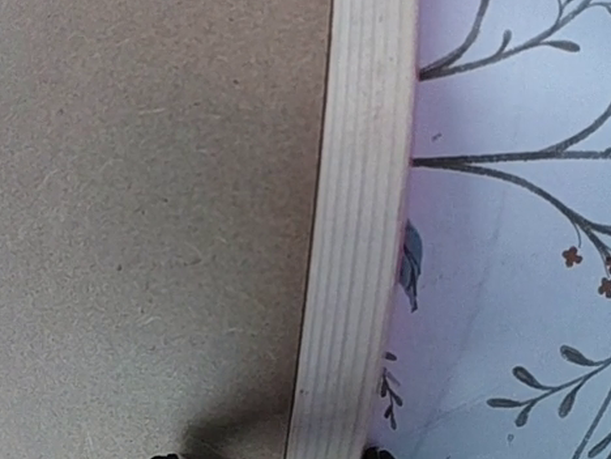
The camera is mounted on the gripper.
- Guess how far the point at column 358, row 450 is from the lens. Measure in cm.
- Maybe 8.2 centimeters.
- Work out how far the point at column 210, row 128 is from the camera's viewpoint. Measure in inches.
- The point at column 210, row 128 sits about 3.6 inches away.
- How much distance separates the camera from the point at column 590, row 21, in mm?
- Somewhere near 74 millimeters.
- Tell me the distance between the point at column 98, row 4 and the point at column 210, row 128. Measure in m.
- Close to 0.049 meters.
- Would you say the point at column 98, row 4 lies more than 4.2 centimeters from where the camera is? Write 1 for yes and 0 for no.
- 1
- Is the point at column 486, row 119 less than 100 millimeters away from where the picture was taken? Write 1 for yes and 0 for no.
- 1
